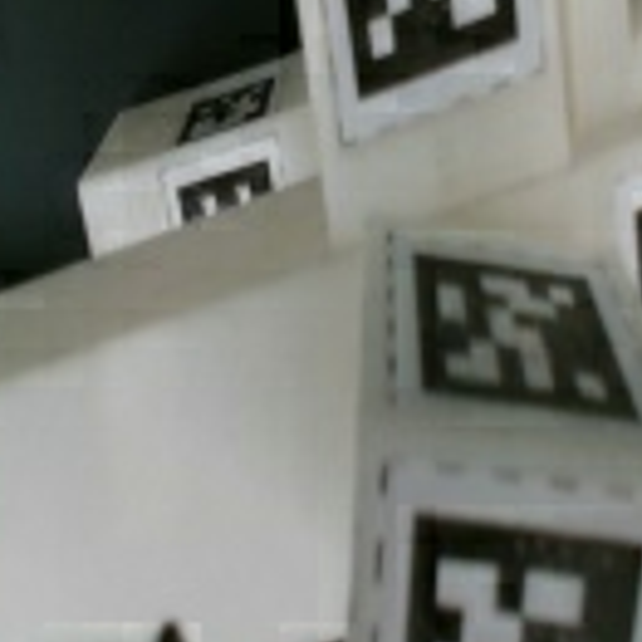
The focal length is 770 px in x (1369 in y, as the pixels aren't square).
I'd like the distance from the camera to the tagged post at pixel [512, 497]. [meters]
0.07
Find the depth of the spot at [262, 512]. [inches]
4
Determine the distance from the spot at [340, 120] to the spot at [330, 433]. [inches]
1
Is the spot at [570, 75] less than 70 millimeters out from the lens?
no
